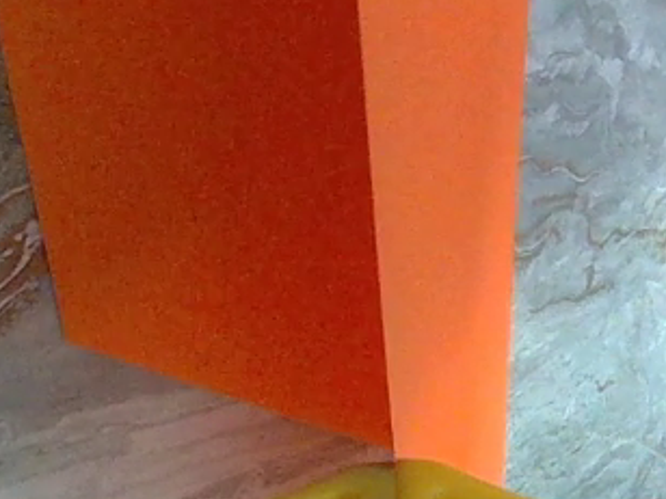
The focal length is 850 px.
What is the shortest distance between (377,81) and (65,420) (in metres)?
0.070

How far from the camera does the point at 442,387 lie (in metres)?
0.097

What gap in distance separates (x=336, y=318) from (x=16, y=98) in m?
0.043

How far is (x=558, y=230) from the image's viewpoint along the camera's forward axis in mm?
207

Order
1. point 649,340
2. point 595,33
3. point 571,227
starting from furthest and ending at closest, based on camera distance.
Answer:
point 649,340 → point 571,227 → point 595,33

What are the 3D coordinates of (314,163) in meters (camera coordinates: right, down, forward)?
(-0.002, -0.008, 0.075)

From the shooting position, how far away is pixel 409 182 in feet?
0.259

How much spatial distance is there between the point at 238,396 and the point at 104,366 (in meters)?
0.030

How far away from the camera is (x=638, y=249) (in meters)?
0.250

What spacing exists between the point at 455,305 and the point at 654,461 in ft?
0.923

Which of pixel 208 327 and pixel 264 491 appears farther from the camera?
pixel 264 491

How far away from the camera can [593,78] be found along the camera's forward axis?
0.194 m

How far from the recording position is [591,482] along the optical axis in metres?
0.289

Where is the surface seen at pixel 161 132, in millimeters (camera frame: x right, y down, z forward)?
(-17, -11, 83)

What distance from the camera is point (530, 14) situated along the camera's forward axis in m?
0.166

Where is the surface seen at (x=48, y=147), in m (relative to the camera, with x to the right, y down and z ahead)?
(-0.031, -0.011, 0.094)

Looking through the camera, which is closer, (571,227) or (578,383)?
(571,227)

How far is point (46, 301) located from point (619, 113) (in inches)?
6.12

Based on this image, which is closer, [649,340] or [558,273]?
[558,273]

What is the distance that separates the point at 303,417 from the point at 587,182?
0.140 m

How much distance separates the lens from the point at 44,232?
10.2 centimetres

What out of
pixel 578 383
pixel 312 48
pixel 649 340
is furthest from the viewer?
pixel 649 340

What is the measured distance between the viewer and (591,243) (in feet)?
0.732
